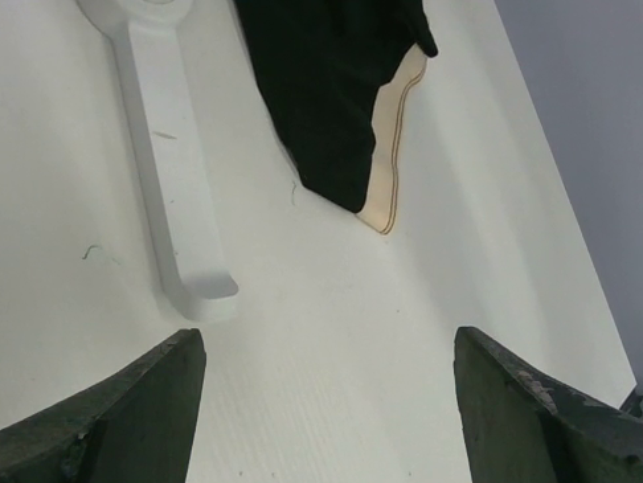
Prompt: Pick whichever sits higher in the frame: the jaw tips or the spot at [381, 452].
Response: the jaw tips

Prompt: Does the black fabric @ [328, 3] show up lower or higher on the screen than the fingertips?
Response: higher

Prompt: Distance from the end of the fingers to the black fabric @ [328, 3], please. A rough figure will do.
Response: approx. 13 inches

